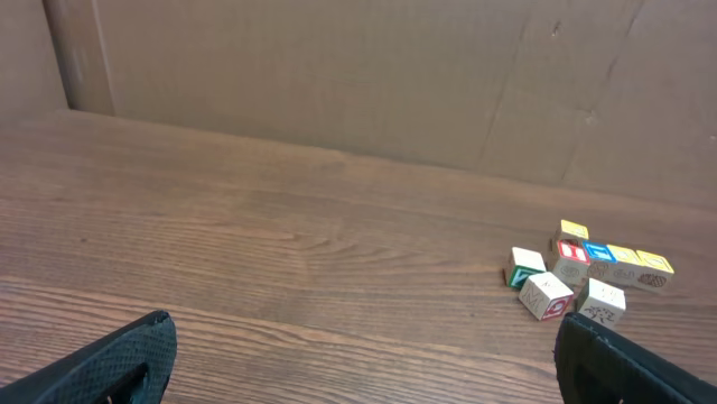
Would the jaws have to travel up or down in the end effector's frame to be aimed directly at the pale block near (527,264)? Down.
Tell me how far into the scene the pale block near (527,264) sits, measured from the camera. ~36.3 cm.
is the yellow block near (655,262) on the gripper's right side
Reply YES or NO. YES.
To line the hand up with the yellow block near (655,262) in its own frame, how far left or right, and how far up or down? Right 32.6 cm; down 16.0 cm.
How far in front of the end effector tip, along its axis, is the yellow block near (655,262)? ~25.7 cm.
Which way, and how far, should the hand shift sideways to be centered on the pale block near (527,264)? Right 16.8 cm.
